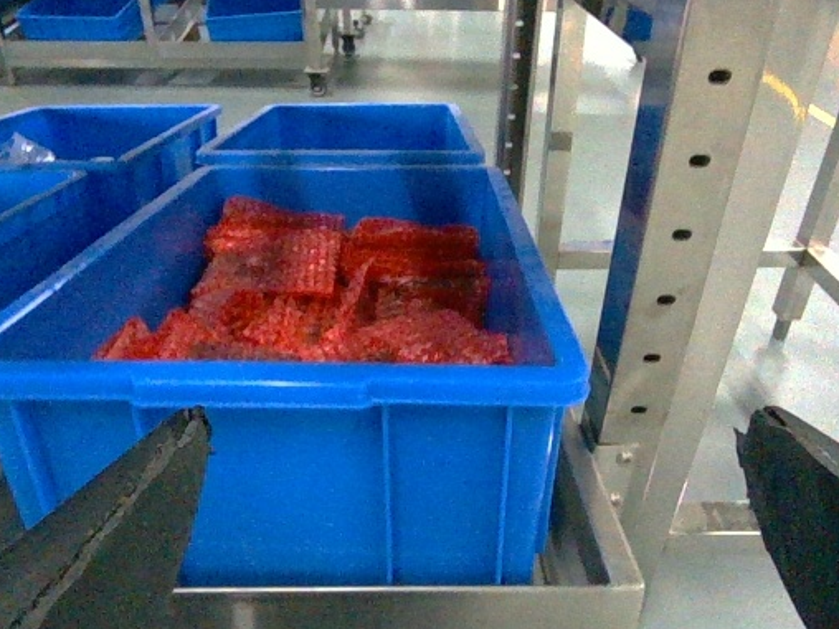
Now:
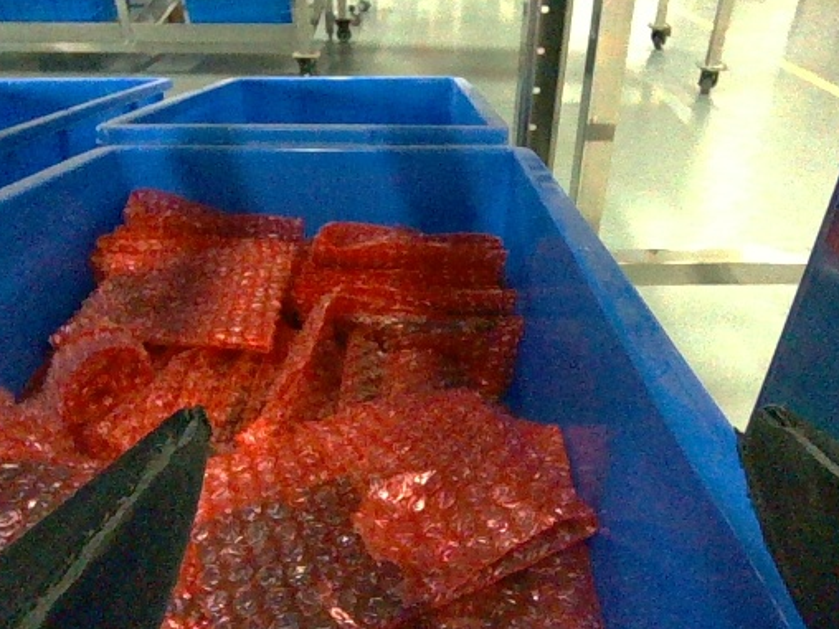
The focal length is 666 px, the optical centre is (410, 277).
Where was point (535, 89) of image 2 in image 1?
[510, 114]
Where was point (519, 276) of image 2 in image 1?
[487, 252]
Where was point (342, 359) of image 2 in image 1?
[375, 304]
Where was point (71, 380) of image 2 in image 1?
[222, 308]
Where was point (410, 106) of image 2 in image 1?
[413, 127]
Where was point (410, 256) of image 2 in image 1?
[417, 240]
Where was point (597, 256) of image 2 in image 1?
[524, 241]
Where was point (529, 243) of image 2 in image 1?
[492, 230]
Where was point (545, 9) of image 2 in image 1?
[516, 57]
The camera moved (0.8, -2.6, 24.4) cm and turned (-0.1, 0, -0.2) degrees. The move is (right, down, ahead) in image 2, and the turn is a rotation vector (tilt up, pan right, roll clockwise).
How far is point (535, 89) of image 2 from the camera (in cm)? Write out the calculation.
Same point in image 1: (510, 114)
Lens distortion: small
Without the rotation = (510, 114) rotated by (0.1, 0, 0.2) degrees = (511, 113)
Parallax in x = 511 - 535 = -24 px
Pixels from centre = 511 - 410 = 101 px
Depth = (focal length × move right - pixels from centre × move ahead) / parallax = (666 × 0.8 - 101 × 24.4) / (-24) = (532.8 - 2464.4) / (-24) = -1931.6 / (-24) = 80.5 cm
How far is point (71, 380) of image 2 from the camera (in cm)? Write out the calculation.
Same point in image 1: (222, 308)
Lens distortion: small
Without the rotation = (222, 308) rotated by (0.1, 0, 0.2) degrees = (222, 306)
Parallax in x = 222 - 71 = 151 px
Pixels from centre = 222 - 410 = -188 px
Depth = (focal length × move right - pixels from centre × move ahead) / parallax = (666 × 0.8 - (-188) × 24.4) / 151 = (532.8 - (-4587.2)) / 151 = 5120 / 151 = 33.9 cm
